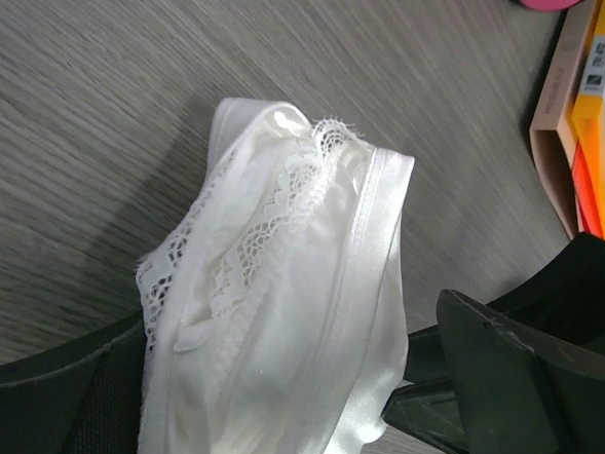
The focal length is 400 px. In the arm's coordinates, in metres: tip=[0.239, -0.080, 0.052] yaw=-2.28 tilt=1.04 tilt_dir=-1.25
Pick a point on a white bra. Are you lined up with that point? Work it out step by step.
White bra: at (274, 320)
Spot straight below the gripper: (320, 298)
Gap right in the image ≈ -0.031 m
Gap up in the image ≈ 0.000 m
Image right, in the arm's axes = (cos(yaw), sin(yaw)) = (cos(-2.28), sin(-2.28)) = (-0.651, -0.759)
Image up, in the arm's axes = (-sin(yaw), cos(yaw)) = (0.759, -0.651)
Move = gap right × image right + gap up × image up = -0.031 × (-0.651, -0.759) + 0.000 × (0.759, -0.651) = (0.020, 0.024) m
Goal = tip + move = (0.239, -0.080) + (0.020, 0.024) = (0.259, -0.056) m
Length of the move = √(0.020² + 0.024²) = 0.031 m
Lined up (within 0.02 m)? 0.031 ≥ 0.02, so no
